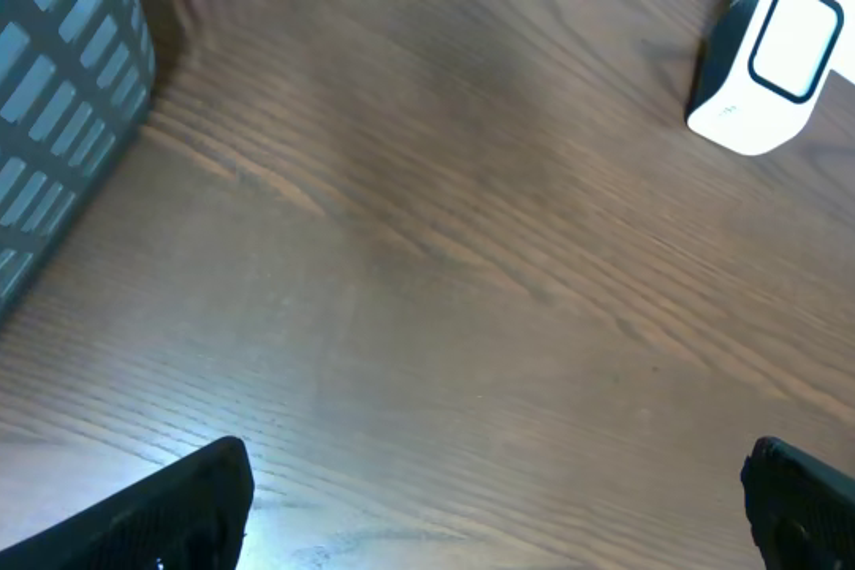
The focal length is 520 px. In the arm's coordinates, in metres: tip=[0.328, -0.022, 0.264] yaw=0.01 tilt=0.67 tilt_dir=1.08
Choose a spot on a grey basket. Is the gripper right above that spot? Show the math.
Grey basket: at (68, 54)
Spot straight below the gripper: (346, 377)
Gap right in the picture ≈ -0.124 m
Gap up in the picture ≈ 0.134 m
Picture right, in the arm's axes = (cos(yaw), sin(yaw)) = (cos(0.01), sin(0.01)) = (1.000, 0.010)
Picture up, in the arm's axes = (-sin(yaw), cos(yaw)) = (-0.010, 1.000)
Move = gap right · picture right + gap up · picture up = -0.124 · (1.000, 0.010) + 0.134 · (-0.010, 1.000) = (-0.125, 0.133) m
New position = tip + move = (0.328, -0.022) + (-0.125, 0.133) = (0.203, 0.111) m
Length of the move = √((-0.125)² + 0.133²) = 0.183 m
Lined up (within 0.02 m)? 0.183 ≥ 0.02, so no
